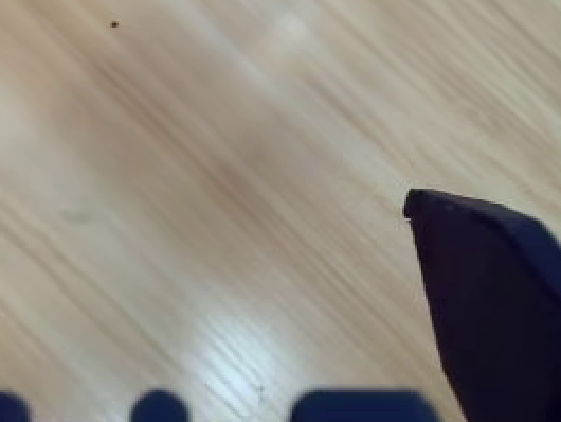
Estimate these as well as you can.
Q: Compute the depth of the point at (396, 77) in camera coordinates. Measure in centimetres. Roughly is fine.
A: About 31 centimetres.
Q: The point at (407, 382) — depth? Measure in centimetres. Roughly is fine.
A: About 30 centimetres.
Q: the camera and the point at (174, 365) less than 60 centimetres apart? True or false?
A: True.
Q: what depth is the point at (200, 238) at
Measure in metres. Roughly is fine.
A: About 0.29 metres.
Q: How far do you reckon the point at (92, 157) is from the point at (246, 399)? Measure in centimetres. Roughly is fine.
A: About 13 centimetres.
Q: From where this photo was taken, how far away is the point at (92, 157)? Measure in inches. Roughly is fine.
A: About 11 inches.
